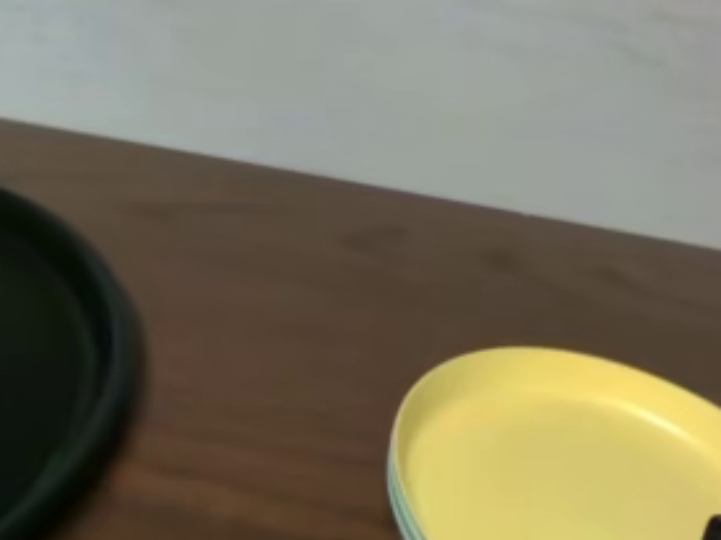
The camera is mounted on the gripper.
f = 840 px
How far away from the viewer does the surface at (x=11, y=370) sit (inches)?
15 inches
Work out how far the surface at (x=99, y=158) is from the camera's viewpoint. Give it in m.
0.58 meters
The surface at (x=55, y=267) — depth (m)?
0.44 meters
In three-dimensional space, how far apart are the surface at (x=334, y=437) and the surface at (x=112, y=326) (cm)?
12 centimeters
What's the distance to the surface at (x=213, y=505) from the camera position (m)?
0.33 meters
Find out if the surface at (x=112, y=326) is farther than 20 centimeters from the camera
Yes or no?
yes
